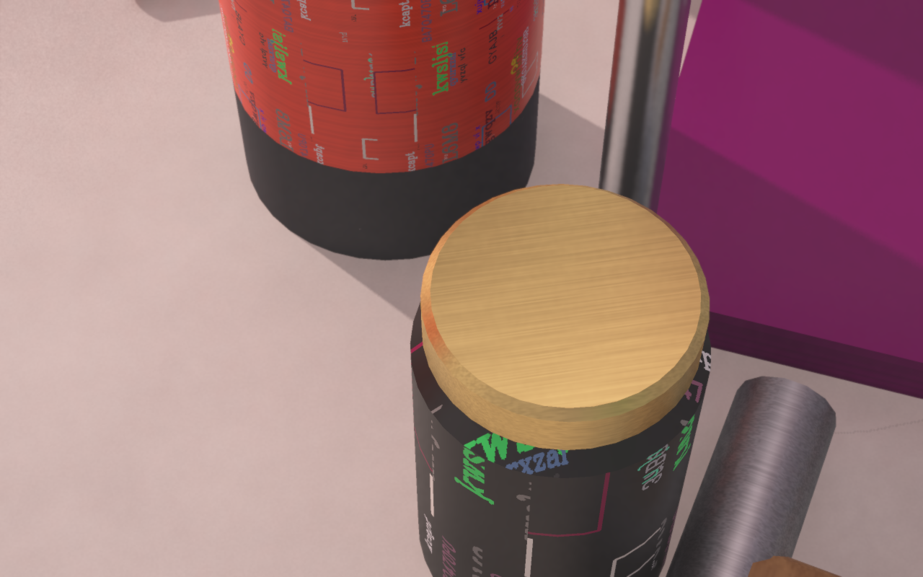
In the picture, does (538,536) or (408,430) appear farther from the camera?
(408,430)

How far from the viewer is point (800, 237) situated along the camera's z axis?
45.5cm

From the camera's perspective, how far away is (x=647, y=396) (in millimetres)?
320

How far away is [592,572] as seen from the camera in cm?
36.9

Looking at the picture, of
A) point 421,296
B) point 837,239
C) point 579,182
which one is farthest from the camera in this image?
point 579,182

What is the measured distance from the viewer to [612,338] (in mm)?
326

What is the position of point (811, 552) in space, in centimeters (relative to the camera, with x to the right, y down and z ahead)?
(9.0, 6.8, 41.8)

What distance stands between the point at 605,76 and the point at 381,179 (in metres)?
0.104

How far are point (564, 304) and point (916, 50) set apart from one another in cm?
21.6

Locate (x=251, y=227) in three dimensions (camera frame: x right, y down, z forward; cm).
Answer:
(-6.1, -1.8, 47.8)

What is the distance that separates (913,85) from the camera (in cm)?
48.8

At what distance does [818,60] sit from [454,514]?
0.207m

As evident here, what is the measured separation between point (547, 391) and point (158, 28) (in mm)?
256

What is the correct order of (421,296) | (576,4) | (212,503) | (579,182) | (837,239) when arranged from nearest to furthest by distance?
(421,296)
(212,503)
(837,239)
(579,182)
(576,4)

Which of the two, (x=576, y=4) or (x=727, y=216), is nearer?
(x=727, y=216)

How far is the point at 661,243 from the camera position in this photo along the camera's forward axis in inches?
13.36

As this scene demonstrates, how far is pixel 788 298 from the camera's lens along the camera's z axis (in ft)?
1.454

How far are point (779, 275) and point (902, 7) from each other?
11.3 centimetres

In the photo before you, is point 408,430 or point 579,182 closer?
point 408,430

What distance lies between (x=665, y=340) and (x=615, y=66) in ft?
0.245

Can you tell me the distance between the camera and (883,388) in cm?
44.6

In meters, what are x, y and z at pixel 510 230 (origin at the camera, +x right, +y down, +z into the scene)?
(0.010, -0.012, 0.341)

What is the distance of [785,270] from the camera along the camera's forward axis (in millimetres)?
449
